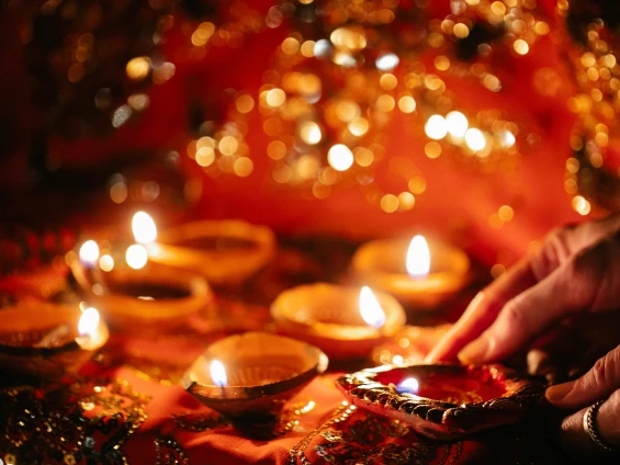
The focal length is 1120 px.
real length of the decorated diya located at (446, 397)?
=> 8.7 centimeters.
